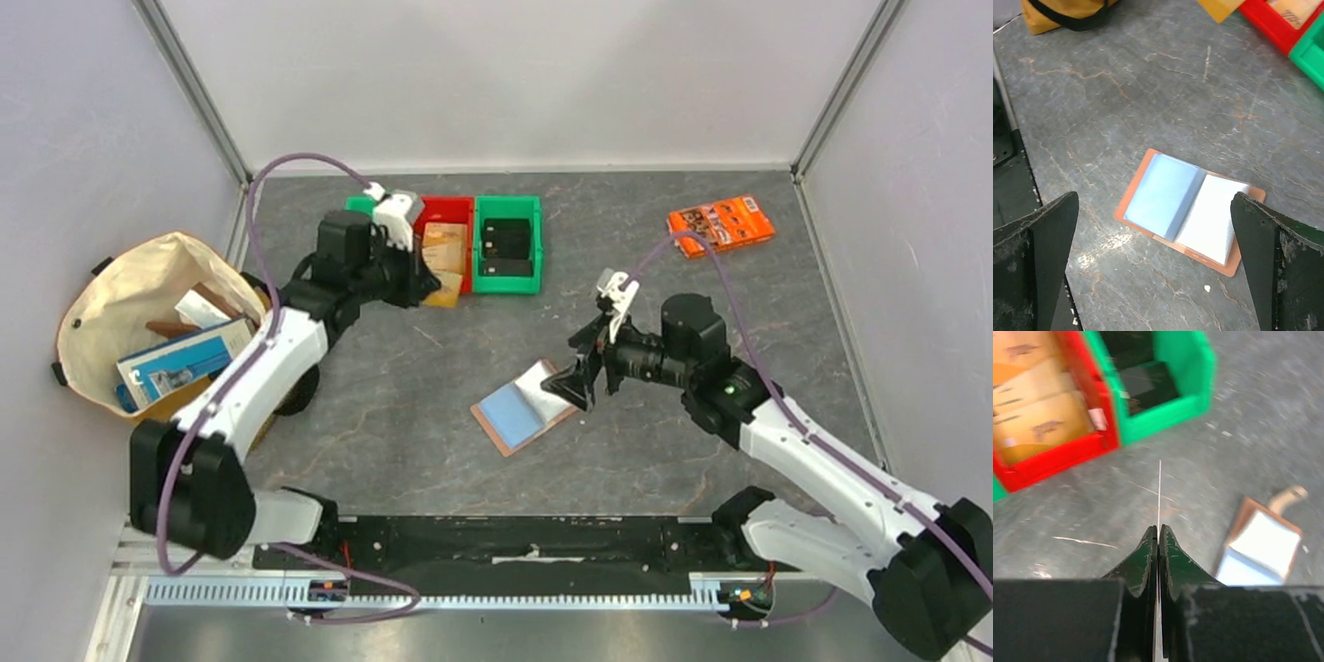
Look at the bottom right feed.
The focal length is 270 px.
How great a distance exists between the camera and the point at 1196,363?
0.977 feet

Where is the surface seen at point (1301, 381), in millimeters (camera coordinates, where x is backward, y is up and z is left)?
(-420, 181, -226)

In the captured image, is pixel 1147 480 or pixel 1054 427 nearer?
pixel 1054 427

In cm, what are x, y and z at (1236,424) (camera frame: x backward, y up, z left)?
(-37.6, 10.1, -10.9)

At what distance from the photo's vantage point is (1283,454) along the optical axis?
15.52 inches

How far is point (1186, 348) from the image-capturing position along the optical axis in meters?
0.300

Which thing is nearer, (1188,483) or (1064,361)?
(1064,361)

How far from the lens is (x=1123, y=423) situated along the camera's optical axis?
0.898 ft

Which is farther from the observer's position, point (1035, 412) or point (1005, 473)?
point (1035, 412)

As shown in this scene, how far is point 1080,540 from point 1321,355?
0.474 meters

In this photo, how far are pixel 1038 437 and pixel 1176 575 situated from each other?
0.257 meters

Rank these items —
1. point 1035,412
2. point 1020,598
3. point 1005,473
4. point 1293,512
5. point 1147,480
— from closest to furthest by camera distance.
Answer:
point 1020,598 → point 1005,473 → point 1035,412 → point 1147,480 → point 1293,512

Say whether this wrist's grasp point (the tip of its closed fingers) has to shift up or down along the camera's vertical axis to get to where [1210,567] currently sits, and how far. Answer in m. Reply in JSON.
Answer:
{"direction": "down", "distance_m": 0.070}

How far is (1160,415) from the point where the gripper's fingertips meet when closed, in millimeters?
183

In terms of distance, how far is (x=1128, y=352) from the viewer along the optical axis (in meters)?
0.321

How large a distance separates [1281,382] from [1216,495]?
212mm

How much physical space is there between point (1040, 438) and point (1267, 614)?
0.979 feet

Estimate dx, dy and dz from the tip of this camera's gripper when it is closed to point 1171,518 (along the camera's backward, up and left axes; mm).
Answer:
(-185, -7, -16)

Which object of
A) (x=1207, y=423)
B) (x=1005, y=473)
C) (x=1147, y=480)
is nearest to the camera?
(x=1005, y=473)

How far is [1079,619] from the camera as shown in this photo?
30 mm

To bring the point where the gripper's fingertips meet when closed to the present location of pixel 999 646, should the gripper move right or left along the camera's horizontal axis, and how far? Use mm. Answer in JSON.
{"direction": "left", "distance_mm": 17}

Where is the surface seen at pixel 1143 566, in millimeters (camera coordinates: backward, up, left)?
(-89, -23, 5)

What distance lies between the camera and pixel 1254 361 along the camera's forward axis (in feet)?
1.298

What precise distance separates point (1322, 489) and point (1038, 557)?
40.7 cm

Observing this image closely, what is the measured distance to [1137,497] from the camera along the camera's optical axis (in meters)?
0.324

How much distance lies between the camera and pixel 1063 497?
300 millimetres

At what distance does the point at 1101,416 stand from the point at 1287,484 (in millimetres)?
282
